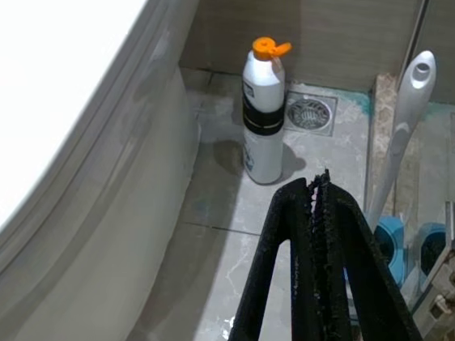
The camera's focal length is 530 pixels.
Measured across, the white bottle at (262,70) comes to 54 mm.
